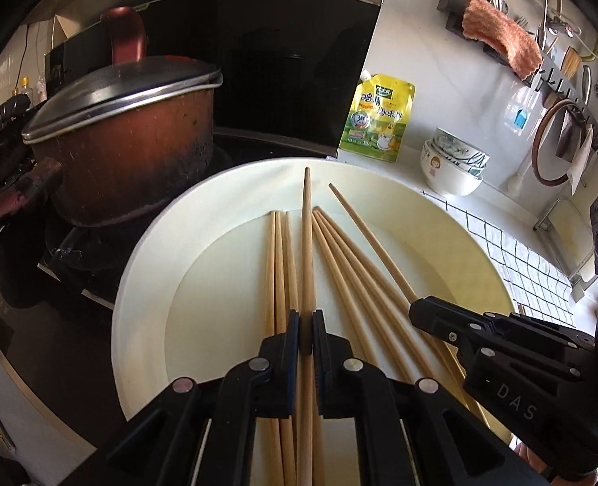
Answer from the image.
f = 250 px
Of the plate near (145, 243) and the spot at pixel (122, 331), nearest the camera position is the spot at pixel (122, 331).
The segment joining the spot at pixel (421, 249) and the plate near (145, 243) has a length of 0.25 m.
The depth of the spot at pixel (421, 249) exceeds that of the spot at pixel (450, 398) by 0.19 m.
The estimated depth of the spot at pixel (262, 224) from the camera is 0.23 m.
